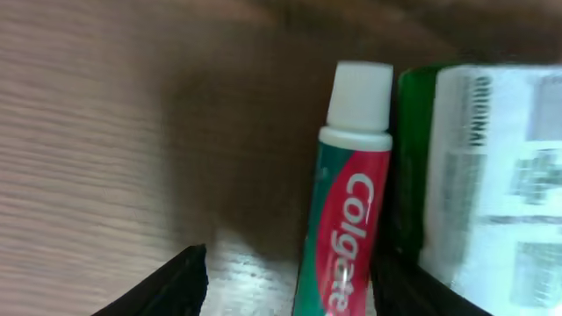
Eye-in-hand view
[request] If the gripper were to line up with the red-and-green Colgate tube located at [348, 219], would it shift left or right?
[reply] Should be right.
[request] How far across, left or right, is the box located at [493, 175] from the jaws?
[reply] 2.2 inches to the right, roughly.
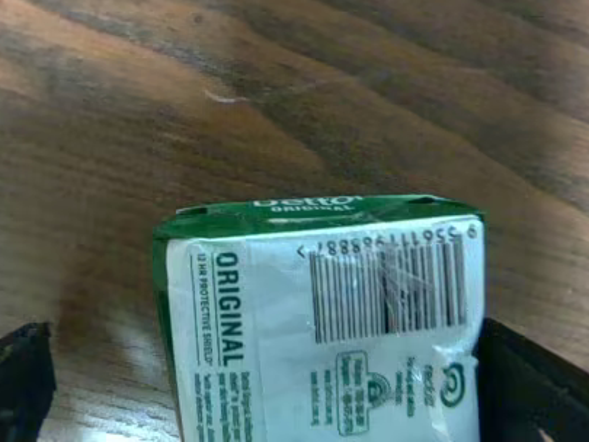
[request] If the gripper were to line up with the green-and-white packet located at [326, 313], would it shift left or right?
[reply] Should be right.
